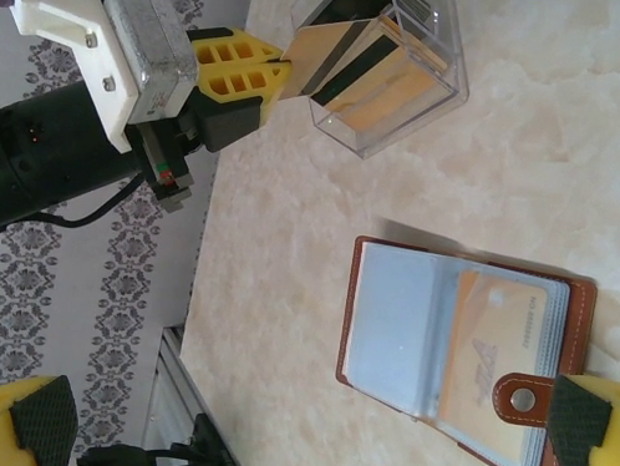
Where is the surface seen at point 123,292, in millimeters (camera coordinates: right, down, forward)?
(-278, 88, 734)

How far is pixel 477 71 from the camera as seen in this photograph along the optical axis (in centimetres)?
29.3

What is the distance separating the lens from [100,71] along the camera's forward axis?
193mm

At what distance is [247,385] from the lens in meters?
0.509

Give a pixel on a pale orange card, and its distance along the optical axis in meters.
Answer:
(497, 335), 0.250 meters

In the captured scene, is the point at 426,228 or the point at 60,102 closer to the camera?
the point at 60,102

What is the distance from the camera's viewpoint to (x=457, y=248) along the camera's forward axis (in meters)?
0.293

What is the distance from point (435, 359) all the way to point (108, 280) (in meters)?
0.568

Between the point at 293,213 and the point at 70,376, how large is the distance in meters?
0.482

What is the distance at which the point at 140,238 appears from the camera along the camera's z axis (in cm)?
72.5

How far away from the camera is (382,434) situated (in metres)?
0.332

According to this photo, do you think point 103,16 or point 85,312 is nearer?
point 103,16

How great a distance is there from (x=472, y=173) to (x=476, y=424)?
13.9cm

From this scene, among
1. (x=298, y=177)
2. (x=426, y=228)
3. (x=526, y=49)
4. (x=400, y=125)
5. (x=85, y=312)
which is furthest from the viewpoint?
(x=85, y=312)

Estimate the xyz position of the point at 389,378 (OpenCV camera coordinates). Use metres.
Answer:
(0.049, 0.090, 0.306)

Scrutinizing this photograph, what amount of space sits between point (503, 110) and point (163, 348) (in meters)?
0.646

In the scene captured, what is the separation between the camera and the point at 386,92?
1.044 ft

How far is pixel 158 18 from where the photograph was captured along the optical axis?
7.41 inches
